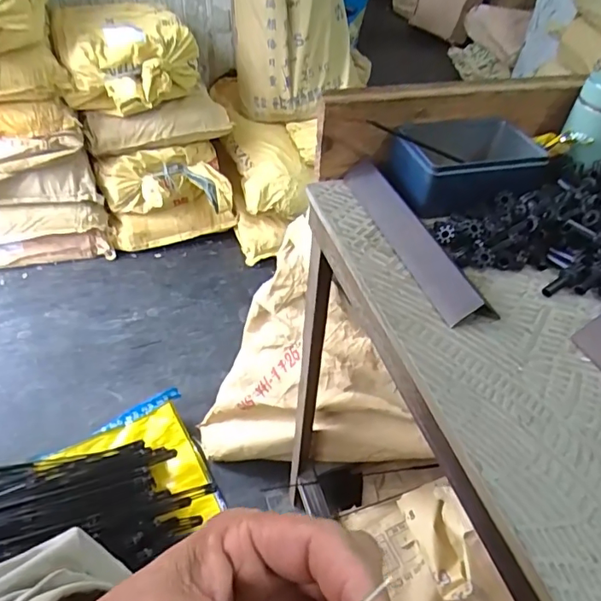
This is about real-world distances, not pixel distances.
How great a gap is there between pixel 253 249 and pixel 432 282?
1325 mm

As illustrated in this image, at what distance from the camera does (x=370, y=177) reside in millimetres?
571

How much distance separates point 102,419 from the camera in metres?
1.313

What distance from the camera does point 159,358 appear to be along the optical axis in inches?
57.46

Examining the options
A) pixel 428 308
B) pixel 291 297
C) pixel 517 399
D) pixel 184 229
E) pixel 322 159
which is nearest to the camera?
pixel 517 399

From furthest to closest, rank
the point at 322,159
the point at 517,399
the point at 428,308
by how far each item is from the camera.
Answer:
1. the point at 322,159
2. the point at 428,308
3. the point at 517,399

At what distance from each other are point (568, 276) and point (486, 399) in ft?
0.587

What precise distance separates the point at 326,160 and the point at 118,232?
132.5cm

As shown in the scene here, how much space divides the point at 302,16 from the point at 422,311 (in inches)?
56.60

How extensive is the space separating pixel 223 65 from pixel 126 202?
74.5cm

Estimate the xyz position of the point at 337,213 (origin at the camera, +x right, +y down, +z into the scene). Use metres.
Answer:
(0.040, -0.092, 0.545)

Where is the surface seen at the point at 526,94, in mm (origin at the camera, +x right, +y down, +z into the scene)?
(265, -242, 601)

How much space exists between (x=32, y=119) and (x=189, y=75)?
1.568 feet

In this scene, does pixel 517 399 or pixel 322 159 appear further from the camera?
pixel 322 159

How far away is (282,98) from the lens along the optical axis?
173.1 cm

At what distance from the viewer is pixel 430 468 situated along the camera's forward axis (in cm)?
109.1

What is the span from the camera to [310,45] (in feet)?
5.403

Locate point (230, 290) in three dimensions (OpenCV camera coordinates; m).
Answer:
(-0.226, -0.032, 1.658)

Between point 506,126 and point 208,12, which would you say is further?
point 208,12

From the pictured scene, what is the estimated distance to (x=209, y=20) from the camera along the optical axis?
1930mm

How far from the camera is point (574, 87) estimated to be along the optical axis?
1.985 ft

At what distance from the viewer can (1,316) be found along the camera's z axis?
5.113 feet
